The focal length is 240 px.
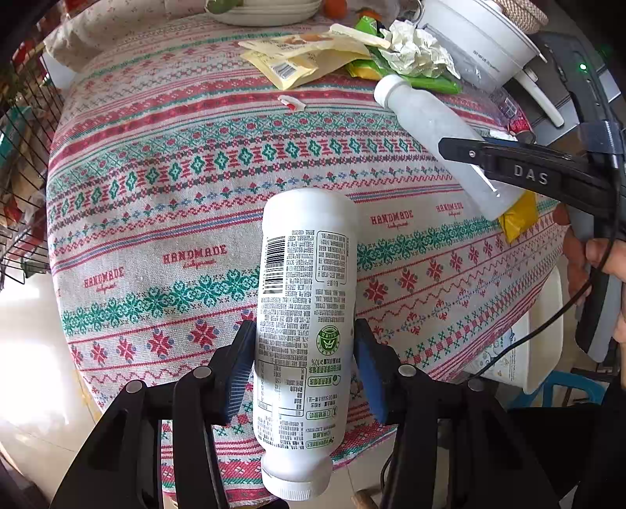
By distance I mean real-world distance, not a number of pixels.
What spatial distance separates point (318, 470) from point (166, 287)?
130 millimetres

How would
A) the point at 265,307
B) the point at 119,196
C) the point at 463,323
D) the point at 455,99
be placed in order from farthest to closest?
the point at 455,99
the point at 463,323
the point at 119,196
the point at 265,307

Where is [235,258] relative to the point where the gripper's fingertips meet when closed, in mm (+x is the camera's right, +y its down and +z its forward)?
(-42, -38, 9)

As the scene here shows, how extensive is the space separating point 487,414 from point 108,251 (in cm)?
20.8

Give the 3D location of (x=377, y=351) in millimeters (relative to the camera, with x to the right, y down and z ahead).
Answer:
(28, 34, 86)

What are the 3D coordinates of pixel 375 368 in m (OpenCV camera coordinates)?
(0.024, 0.037, 0.077)

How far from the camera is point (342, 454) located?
0.125 metres

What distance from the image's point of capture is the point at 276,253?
105 millimetres

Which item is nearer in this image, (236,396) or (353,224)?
(236,396)

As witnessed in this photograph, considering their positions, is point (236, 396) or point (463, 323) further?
point (463, 323)

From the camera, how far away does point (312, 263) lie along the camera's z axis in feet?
0.328

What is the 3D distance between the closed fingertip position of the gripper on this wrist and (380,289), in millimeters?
59

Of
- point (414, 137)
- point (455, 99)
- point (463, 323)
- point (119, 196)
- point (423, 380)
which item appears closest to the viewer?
point (423, 380)

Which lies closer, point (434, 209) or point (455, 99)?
point (434, 209)

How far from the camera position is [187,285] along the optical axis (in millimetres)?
129

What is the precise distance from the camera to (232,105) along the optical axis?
0.535 feet

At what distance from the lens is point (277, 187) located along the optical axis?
0.155m

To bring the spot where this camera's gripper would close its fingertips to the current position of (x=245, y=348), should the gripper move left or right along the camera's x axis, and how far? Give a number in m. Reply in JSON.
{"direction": "left", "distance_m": 0.024}

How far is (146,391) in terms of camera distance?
6.0cm

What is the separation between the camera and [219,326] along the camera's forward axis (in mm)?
129

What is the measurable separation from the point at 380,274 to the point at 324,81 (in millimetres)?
194

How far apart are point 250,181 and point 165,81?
6.46 inches

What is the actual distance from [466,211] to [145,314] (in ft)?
0.893

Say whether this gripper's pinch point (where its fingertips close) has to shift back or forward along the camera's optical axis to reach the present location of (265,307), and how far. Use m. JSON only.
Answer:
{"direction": "back", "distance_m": 0.028}

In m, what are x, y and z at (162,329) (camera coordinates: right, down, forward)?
(-0.084, 0.038, 0.119)

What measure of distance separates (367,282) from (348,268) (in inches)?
2.08

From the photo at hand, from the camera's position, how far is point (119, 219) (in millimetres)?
126
